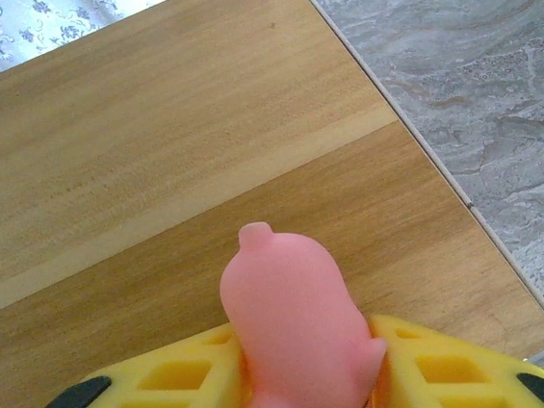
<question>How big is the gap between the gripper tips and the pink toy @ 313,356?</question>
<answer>roughly 2.6 cm</answer>
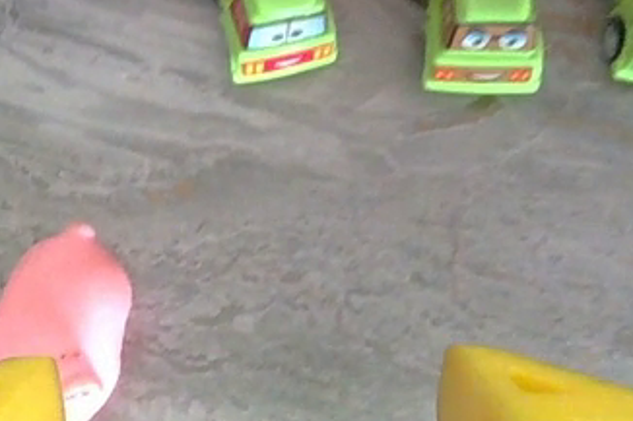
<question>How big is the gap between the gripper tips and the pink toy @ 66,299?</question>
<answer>roughly 8.9 cm</answer>
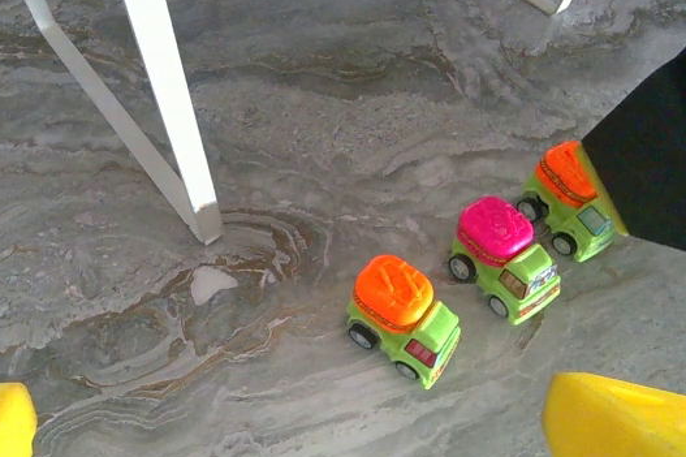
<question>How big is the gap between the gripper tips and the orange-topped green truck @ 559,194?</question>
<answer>roughly 20.1 cm</answer>
